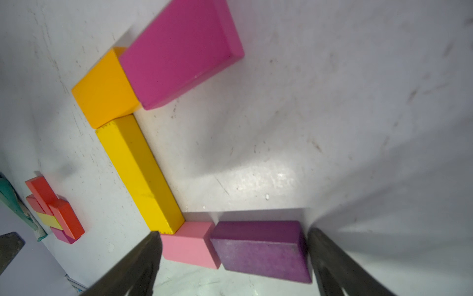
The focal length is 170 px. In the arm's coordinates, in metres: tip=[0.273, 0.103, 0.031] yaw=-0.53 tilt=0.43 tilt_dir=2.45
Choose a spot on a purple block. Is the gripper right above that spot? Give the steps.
Purple block: pixel (261, 248)
Going straight down, the gripper lands at: (246, 215)
Offset right in the picture: about 0.015 m
Offset up in the picture: about -0.006 m
Picture right, in the arm's axes = (cos(yaw), sin(yaw)) = (cos(-0.53), sin(-0.53)) = (0.863, -0.506)
Picture up, in the arm's axes = (-sin(yaw), cos(yaw)) = (0.506, 0.863)
Move = offset right * picture right + offset up * picture up = 0.015 * (0.863, -0.506) + (-0.006) * (0.506, 0.863) = (0.010, -0.013) m
Target = tip + move = (0.273, 0.103) + (0.010, -0.013) = (0.283, 0.090) m
Distance to move = sqrt(0.010^2 + (-0.013)^2) = 0.016 m
Lined up (within 0.02 m)? 0.016 < 0.02, so yes
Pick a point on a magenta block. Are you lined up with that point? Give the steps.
Magenta block: pixel (188, 45)
Going straight down, the gripper lands at: (246, 215)
Offset right in the picture: about -0.022 m
Offset up in the picture: about 0.091 m
Picture right, in the arm's axes = (cos(yaw), sin(yaw)) = (cos(-0.53), sin(-0.53)) = (0.863, -0.506)
Picture up, in the arm's axes = (-sin(yaw), cos(yaw)) = (0.506, 0.863)
Move = offset right * picture right + offset up * picture up = -0.022 * (0.863, -0.506) + 0.091 * (0.506, 0.863) = (0.027, 0.090) m
Target = tip + move = (0.273, 0.103) + (0.027, 0.090) = (0.300, 0.193) m
Distance to move = sqrt(0.027^2 + 0.090^2) = 0.094 m
Lined up (within 0.02 m)? 0.094 >= 0.02, so no
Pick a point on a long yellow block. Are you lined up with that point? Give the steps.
Long yellow block: pixel (120, 136)
Going straight down, the gripper lands at: (246, 215)
Offset right in the picture: about -0.085 m
Offset up in the picture: about 0.044 m
Picture right, in the arm's axes = (cos(yaw), sin(yaw)) = (cos(-0.53), sin(-0.53)) = (0.863, -0.506)
Picture up, in the arm's axes = (-sin(yaw), cos(yaw)) = (0.506, 0.863)
Move = offset right * picture right + offset up * picture up = -0.085 * (0.863, -0.506) + 0.044 * (0.506, 0.863) = (-0.051, 0.081) m
Target = tip + move = (0.273, 0.103) + (-0.051, 0.081) = (0.222, 0.184) m
Distance to move = sqrt((-0.051)^2 + 0.081^2) = 0.096 m
Lined up (within 0.02 m)? 0.096 >= 0.02, so no
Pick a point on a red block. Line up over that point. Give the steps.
Red block: pixel (64, 214)
Going straight down, the gripper lands at: (246, 215)
Offset right in the picture: about -0.285 m
Offset up in the picture: about -0.105 m
Picture right, in the arm's axes = (cos(yaw), sin(yaw)) = (cos(-0.53), sin(-0.53)) = (0.863, -0.506)
Picture up, in the arm's axes = (-sin(yaw), cos(yaw)) = (0.506, 0.863)
Move = offset right * picture right + offset up * picture up = -0.285 * (0.863, -0.506) + (-0.105) * (0.506, 0.863) = (-0.299, 0.054) m
Target = tip + move = (0.273, 0.103) + (-0.299, 0.054) = (-0.026, 0.157) m
Distance to move = sqrt((-0.299)^2 + 0.054^2) = 0.304 m
Lined up before the move (within 0.02 m)? 0.304 >= 0.02, so no
